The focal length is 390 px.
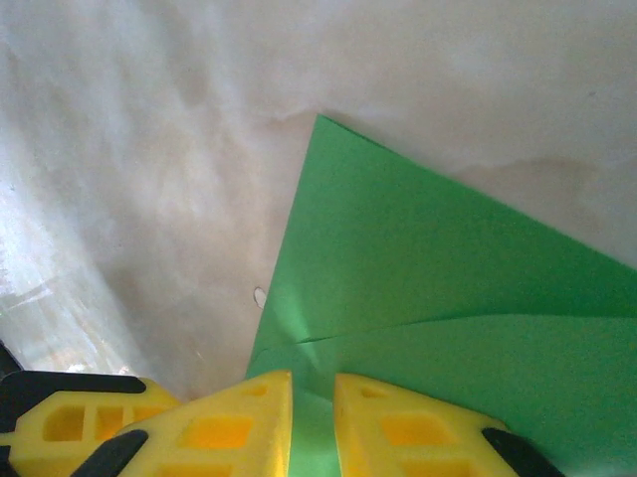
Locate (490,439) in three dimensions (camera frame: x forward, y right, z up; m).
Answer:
(0.061, 0.027, -0.031)

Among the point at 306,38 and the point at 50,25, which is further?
the point at 50,25

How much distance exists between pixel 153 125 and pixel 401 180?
3.00 inches

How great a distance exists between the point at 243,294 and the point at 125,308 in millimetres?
77

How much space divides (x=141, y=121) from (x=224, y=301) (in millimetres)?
56

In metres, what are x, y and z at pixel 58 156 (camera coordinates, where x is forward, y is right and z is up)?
(0.154, -0.103, 0.034)

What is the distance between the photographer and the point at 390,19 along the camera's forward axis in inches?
2.40

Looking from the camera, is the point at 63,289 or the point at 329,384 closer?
the point at 329,384

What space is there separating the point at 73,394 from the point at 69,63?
0.106m

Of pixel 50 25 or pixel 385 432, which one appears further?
pixel 50 25

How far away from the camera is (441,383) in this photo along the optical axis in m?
0.071

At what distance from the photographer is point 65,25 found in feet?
0.399

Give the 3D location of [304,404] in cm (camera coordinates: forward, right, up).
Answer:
(9.8, -0.4, -4.1)

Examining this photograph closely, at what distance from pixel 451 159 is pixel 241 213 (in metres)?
0.053

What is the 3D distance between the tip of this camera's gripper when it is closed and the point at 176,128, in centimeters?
7.6

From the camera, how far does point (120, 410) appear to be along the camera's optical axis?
123 mm

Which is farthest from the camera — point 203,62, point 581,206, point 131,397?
point 131,397

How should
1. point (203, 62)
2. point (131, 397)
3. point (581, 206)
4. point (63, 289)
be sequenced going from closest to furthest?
point (581, 206) < point (203, 62) < point (131, 397) < point (63, 289)

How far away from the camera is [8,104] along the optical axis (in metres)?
0.170

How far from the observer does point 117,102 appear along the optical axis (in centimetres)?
11.6

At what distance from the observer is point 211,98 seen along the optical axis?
9.1 cm

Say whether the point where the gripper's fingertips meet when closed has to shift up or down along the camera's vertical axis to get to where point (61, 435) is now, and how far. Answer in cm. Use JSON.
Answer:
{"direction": "down", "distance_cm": 2.2}

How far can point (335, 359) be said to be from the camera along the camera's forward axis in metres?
0.087

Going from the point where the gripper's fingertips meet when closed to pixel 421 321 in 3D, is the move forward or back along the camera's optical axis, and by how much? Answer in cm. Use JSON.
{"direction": "back", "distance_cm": 2.3}

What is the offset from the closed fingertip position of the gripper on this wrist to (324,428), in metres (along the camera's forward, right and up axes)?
(0.003, 0.001, -0.011)

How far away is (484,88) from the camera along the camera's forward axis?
56 millimetres
